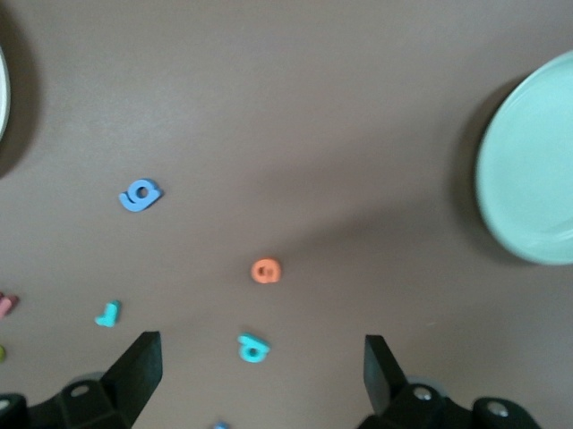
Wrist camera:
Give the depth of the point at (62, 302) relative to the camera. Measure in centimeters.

Around 33.8 centimeters.

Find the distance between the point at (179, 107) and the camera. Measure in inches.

Around 12.1 inches.

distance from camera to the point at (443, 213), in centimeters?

34.6 centimeters or so.

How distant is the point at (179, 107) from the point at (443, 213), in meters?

My estimate is 0.272 meters.

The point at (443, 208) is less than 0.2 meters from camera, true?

no

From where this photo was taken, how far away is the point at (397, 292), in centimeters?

The camera is 36.3 centimeters from the point at (397, 292).

